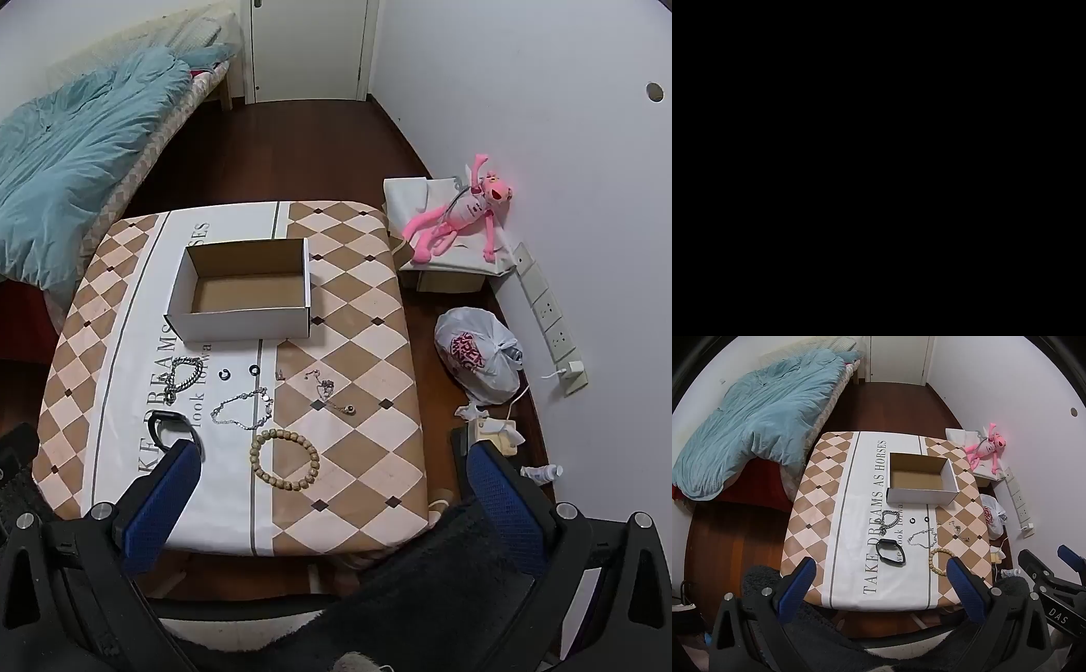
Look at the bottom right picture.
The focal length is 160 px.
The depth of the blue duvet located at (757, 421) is 13.7 in.
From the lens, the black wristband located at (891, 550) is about 14.4 in away.
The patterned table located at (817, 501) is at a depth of 16.3 in.
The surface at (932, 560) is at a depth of 14.1 in.
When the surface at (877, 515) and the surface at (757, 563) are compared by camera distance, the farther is the surface at (757, 563).
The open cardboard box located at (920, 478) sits 18.1 in from the camera.
